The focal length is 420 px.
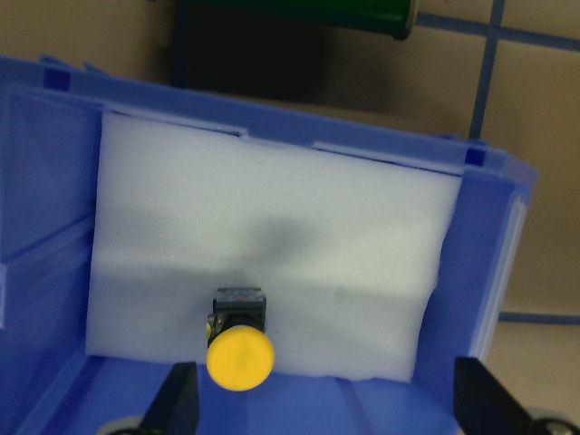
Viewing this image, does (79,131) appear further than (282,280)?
No

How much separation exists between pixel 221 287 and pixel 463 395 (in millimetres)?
203

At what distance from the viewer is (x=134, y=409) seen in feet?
0.888

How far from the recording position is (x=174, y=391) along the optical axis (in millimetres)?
124

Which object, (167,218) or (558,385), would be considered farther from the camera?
(558,385)

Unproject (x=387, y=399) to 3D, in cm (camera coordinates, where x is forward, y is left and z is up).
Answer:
(32.2, -7.3, -13.9)

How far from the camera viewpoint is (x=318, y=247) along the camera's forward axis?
31.3 cm

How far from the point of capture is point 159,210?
0.292 meters

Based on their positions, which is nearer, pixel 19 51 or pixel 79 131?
pixel 79 131

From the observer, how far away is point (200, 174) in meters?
0.292

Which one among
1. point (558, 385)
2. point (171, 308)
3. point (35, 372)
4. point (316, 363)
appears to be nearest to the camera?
point (35, 372)

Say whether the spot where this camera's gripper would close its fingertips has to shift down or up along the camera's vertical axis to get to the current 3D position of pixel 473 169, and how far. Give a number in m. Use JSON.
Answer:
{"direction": "up", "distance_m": 0.081}

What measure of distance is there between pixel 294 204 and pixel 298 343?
108mm

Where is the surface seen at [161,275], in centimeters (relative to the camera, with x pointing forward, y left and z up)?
(30.1, 9.3, -4.2)

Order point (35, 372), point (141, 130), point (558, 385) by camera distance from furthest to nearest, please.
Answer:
point (558, 385), point (141, 130), point (35, 372)

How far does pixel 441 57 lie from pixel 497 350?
0.264 m

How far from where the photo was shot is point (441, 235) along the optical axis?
323 mm

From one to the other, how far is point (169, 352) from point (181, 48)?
0.222 metres

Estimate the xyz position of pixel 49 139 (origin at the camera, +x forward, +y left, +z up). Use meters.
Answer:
(0.215, 0.124, 0.040)

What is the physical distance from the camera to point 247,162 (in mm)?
295

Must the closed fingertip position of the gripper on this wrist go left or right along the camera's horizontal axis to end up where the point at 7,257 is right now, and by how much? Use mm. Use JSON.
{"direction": "left", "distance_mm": 143}

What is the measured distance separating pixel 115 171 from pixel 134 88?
12.0 cm

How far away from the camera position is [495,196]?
0.286m

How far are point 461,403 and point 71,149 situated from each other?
234mm

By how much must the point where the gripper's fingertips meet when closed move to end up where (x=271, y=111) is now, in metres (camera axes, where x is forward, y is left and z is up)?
(0.026, 0.021, 0.104)

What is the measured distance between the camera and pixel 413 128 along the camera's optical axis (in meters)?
0.337

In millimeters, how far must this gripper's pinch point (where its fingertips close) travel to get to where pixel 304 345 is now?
172
